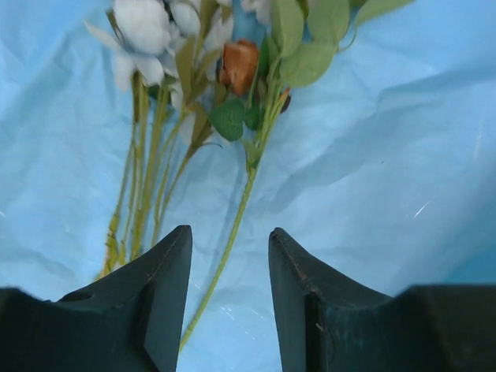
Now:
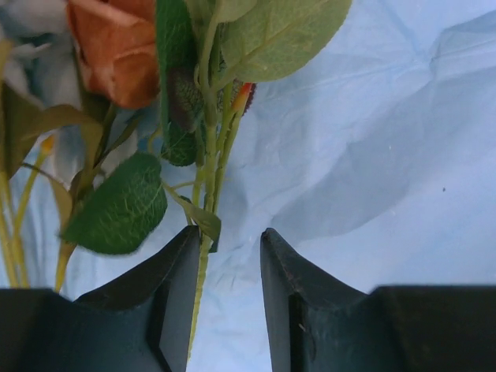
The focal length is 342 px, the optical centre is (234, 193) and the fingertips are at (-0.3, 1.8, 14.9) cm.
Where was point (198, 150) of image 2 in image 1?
[260, 121]
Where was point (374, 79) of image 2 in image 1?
[348, 107]
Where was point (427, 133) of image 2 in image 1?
[374, 136]
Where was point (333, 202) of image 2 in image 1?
[324, 168]
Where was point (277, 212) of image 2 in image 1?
[294, 172]
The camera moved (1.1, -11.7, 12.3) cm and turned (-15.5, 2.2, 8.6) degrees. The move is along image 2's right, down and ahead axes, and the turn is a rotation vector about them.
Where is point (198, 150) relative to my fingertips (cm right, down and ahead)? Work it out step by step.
In image 1: (260, 121)
Lens distortion: small
With the camera's turn undone = (260, 121) rotated by (15.5, -2.2, -8.6) degrees = (229, 14)
Disparity in y = 14 − 150 = -136 px
Pixels from centre = 14 − 193 = -179 px
Depth = (focal length × move down − pixels from centre × move ahead) ÷ disparity = (342 × (-11.7) − (-179) × 12.3) ÷ (-136) = (-4001.4 − (-2201.7)) ÷ (-136) = -1799.7 ÷ (-136) = 13.2 cm
Right of the camera = (x − centre x) × depth ÷ focal length = (198 − 234) × 13.2 ÷ 342 = -1.4 cm
Down from the camera = (y − centre y) × depth ÷ focal length = (150 − 193) × 13.2 ÷ 342 = -1.7 cm
Offset = (right, down, depth) − fingertips = (-1.4, -1.7, 13.2) − (-0.3, 1.8, 14.9) = (-1.1, -3.5, -1.7) cm
Would the fingertips close on that exact spot? no
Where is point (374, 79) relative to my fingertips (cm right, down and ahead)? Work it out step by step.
In image 1: (348, 107)
Lens distortion: small
With the camera's turn undone = (348, 107) rotated by (15.5, -2.2, -8.6) degrees = (323, -17)
Disparity in y = -17 − 79 = -96 px
Pixels from centre = -17 − 193 = -210 px
Depth = (focal length × move down − pixels from centre × move ahead) ÷ disparity = (342 × (-11.7) − (-210) × 12.3) ÷ (-96) = (-4001.4 − (-2583)) ÷ (-96) = -1418.4 ÷ (-96) = 14.8 cm
Right of the camera = (x − centre x) × depth ÷ focal length = (374 − 234) × 14.8 ÷ 342 = 6.1 cm
Down from the camera = (y − centre y) × depth ÷ focal length = (79 − 193) × 14.8 ÷ 342 = -4.9 cm
Offset = (right, down, depth) − fingertips = (6.1, -4.9, 14.8) − (-0.3, 1.8, 14.9) = (6.4, -6.7, -0.1) cm
Would the fingertips close on that exact spot? no
